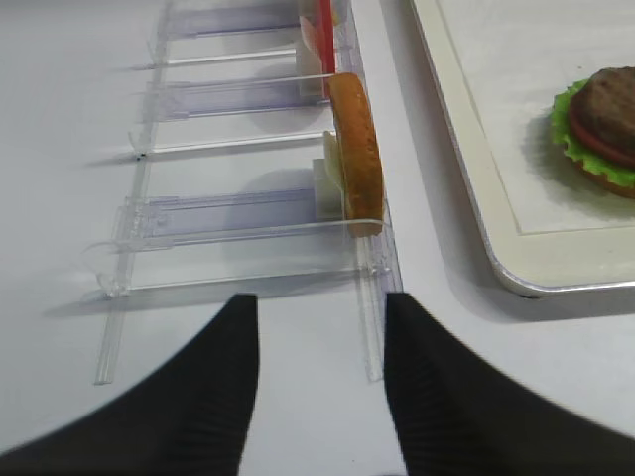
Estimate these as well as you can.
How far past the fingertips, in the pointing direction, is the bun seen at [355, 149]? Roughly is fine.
7 in

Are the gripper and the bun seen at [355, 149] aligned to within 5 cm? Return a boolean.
true

